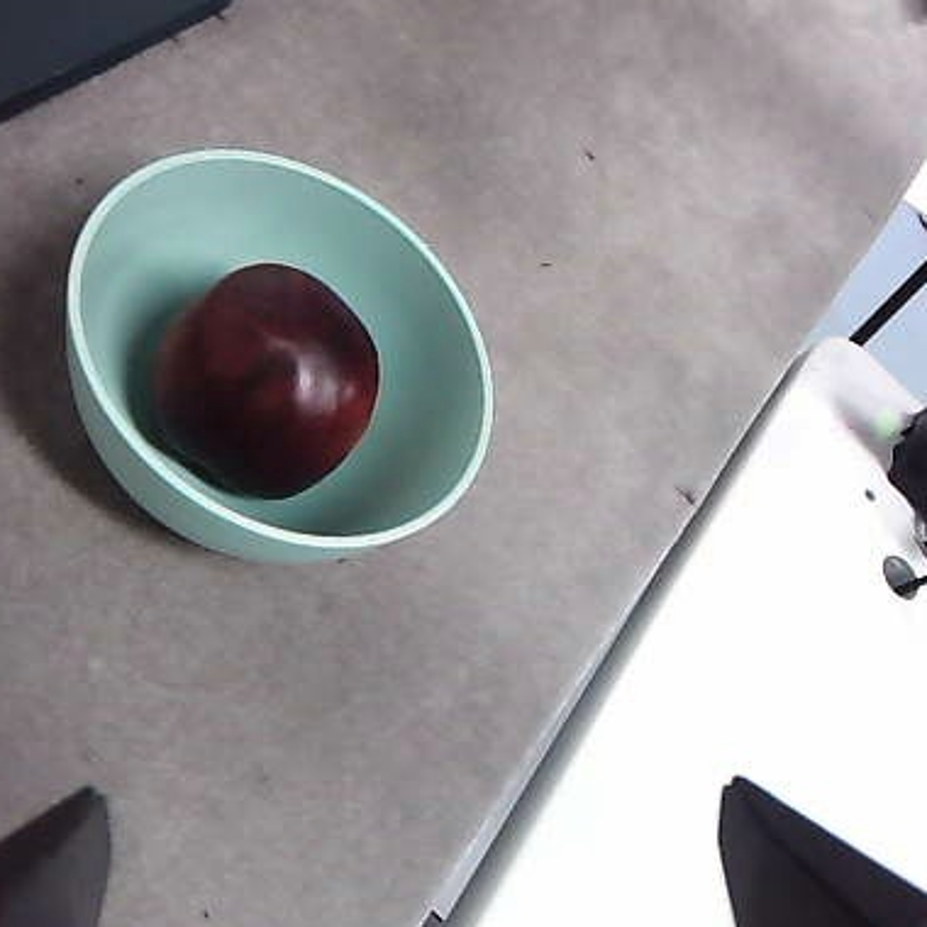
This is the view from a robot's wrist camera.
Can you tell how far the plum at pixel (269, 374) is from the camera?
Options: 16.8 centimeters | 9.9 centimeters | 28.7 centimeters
28.7 centimeters
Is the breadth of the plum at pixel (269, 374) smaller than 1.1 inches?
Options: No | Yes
No
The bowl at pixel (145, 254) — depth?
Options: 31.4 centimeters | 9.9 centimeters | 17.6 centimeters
31.4 centimeters
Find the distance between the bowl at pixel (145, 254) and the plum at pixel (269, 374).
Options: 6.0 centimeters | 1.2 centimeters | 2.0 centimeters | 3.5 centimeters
6.0 centimeters
